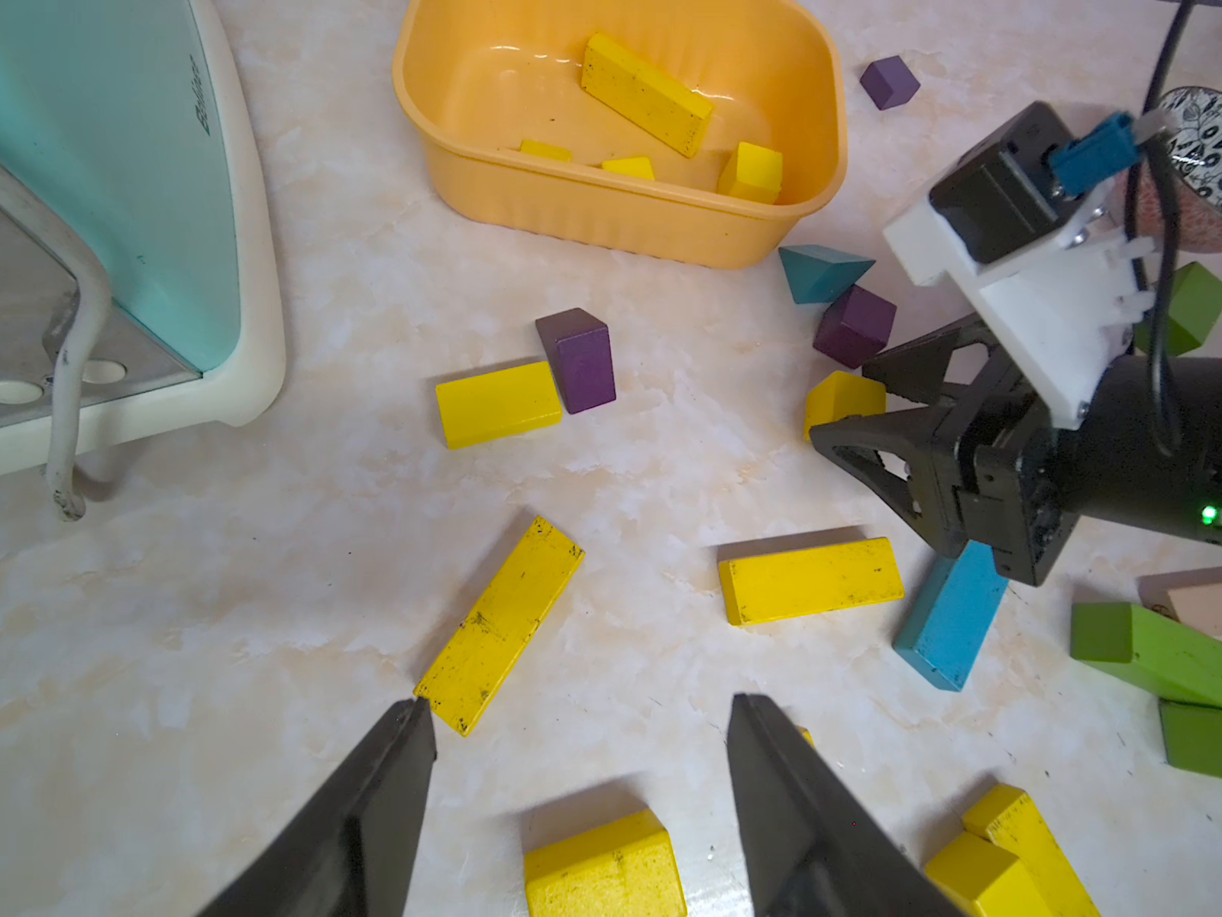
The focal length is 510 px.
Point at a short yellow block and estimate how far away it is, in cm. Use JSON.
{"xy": [604, 866], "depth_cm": 19.7}
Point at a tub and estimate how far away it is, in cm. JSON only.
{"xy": [591, 210], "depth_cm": 28.0}
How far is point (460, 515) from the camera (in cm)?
25.7
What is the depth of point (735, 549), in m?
0.271
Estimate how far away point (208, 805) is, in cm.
20.8
